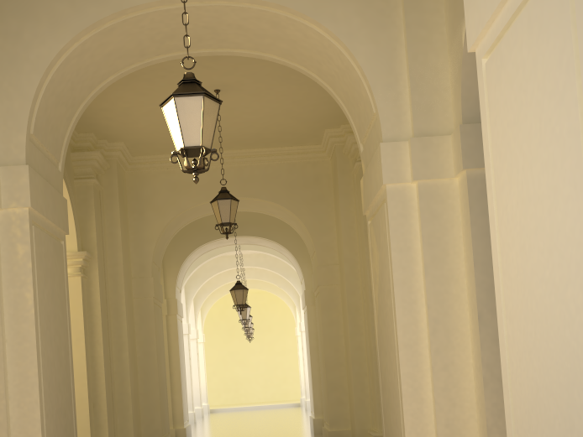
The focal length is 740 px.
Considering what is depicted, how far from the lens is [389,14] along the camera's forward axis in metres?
8.00

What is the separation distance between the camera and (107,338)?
1420 cm

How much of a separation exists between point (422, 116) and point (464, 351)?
2391 millimetres

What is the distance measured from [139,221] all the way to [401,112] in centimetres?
944

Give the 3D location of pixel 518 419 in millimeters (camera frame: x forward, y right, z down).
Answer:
(3936, 1249, 1097)

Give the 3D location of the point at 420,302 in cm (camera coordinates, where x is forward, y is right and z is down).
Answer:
(739, 130, 84)

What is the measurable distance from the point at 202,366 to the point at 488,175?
109 feet

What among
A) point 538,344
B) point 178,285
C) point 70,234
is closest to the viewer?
point 538,344

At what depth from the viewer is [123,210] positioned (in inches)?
611

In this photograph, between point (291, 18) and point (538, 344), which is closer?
point (538, 344)

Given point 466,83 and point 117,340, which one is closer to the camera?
point 466,83

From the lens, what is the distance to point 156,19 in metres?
8.29

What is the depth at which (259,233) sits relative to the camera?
20695 millimetres

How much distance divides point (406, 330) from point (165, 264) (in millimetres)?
13886

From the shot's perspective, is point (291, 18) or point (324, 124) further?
point (324, 124)

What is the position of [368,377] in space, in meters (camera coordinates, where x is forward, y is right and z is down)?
(14.48, 1.55, 3.16)

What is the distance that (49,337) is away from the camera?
7.65 m

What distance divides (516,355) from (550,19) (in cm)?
168

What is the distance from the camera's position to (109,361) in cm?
1421

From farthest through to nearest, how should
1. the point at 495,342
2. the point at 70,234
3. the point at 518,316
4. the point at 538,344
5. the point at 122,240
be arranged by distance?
1. the point at 122,240
2. the point at 70,234
3. the point at 495,342
4. the point at 518,316
5. the point at 538,344

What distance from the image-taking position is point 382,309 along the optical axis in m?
8.13

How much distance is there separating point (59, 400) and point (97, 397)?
6.09 meters

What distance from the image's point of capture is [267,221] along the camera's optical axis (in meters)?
20.8
